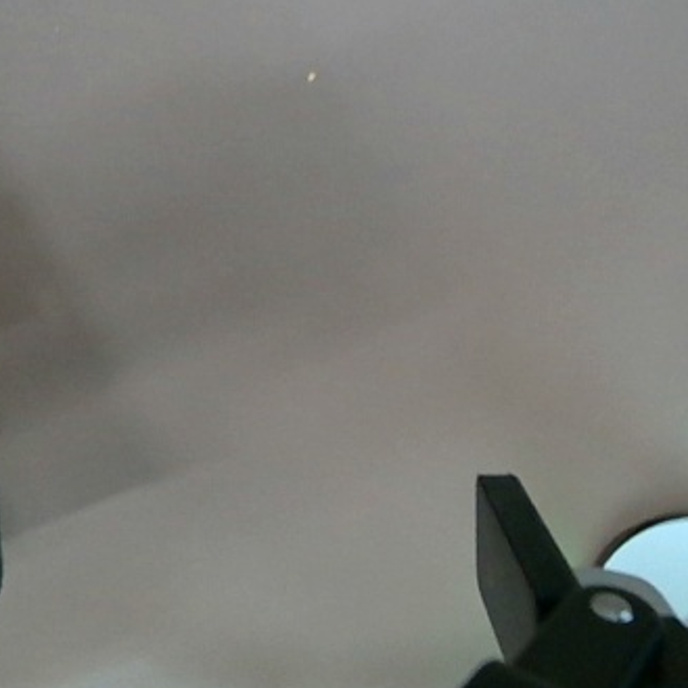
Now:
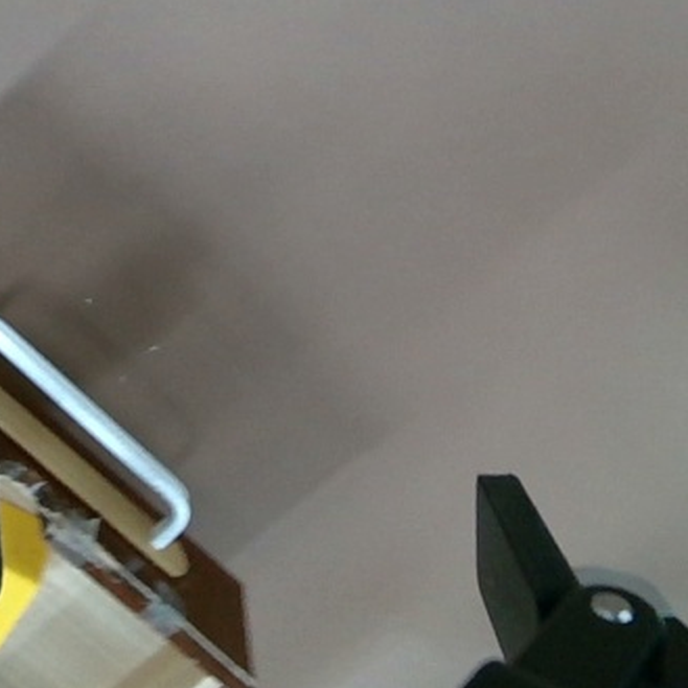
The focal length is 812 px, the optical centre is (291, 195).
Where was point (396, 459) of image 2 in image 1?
[169, 499]
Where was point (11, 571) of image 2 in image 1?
out of view
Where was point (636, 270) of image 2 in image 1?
[420, 400]
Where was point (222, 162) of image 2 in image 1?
[87, 200]
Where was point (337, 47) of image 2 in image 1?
[214, 135]
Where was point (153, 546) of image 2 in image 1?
out of view
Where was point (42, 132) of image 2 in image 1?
out of view
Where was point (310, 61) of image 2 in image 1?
[187, 140]
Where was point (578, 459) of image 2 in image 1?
[328, 545]
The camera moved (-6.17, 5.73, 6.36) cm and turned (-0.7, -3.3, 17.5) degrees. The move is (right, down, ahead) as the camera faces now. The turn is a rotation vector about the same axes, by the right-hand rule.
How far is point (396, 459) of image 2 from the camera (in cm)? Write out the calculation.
Match in image 1: (169, 499)
Lens distortion: small
With the camera's turn undone = (169, 499) rotated by (0.7, 3.3, -17.5) degrees = (311, 502)
Shift in x = 311 − 396 = -85 px
Pixels from centre = 311 − 291 = 20 px
Depth = (focal length × move right − pixels from centre × move ahead) / shift = (812 × (-6.17) − 20 × 6.36) / (-85) = (-5010.04 − 127.2) / (-85) = -5137.24 / (-85) = 60.4 cm
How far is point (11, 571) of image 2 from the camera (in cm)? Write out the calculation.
Match in image 1: out of view, so can't triangulate
Depth ≈ 40.7 cm
